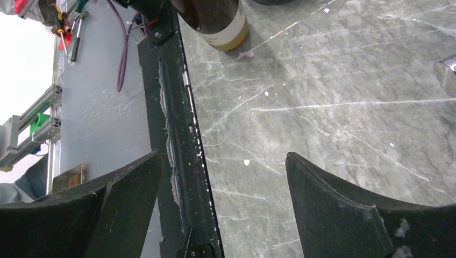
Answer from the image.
Does the bottle located at (215, 18) appear on the right-hand side relative to the gripper? True or false? false
Given the gripper's current pointing direction, how far ahead of the fingertips is the bottle located at (215, 18)? Still 23.0 centimetres.
